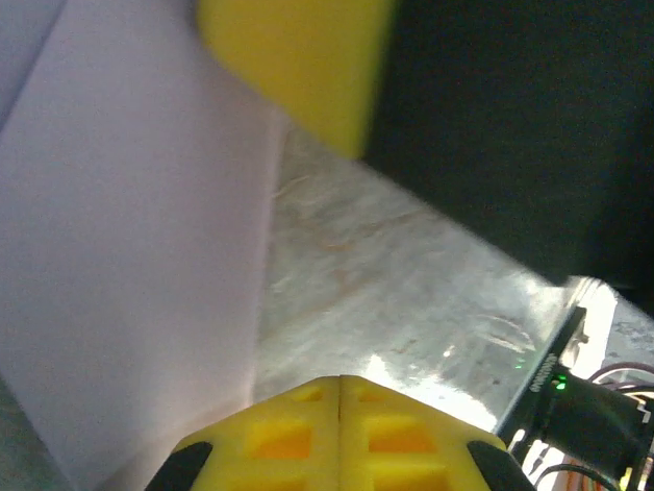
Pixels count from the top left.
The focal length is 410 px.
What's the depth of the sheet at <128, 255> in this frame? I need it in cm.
Roughly 7.1 centimetres
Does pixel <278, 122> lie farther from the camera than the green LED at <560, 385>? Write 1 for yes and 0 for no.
0
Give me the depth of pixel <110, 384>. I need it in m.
Roughly 0.074 metres
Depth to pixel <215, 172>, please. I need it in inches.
Roughly 3.1 inches
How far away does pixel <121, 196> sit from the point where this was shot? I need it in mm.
Roughly 67 millimetres
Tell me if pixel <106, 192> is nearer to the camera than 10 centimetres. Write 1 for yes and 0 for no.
1
